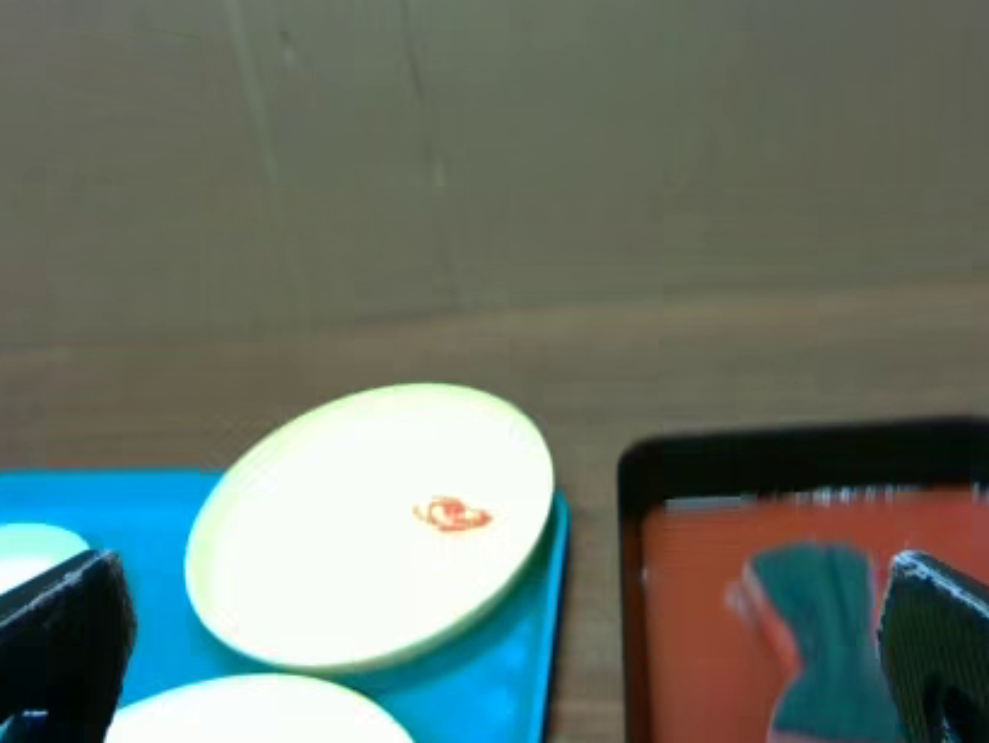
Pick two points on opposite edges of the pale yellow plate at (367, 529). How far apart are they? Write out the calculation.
Actual size ≈ 18.4 cm
Edges: (198, 614), (543, 442)
Size in pixels = sqrt((543 - 198)^2 + (614 - 442)^2) = 385 px
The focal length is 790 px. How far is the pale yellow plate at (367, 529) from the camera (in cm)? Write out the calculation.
Depth = focal length * actual size / size in pixels = 790 * 18.4 / 385 = 37.8 cm
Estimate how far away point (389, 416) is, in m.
0.471
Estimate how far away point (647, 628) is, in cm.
32.8
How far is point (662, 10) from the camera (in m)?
0.553
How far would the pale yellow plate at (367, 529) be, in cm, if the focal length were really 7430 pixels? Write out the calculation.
Depth = focal length * actual size / size in pixels = 7430 * 18.4 / 385 = 355.1 cm
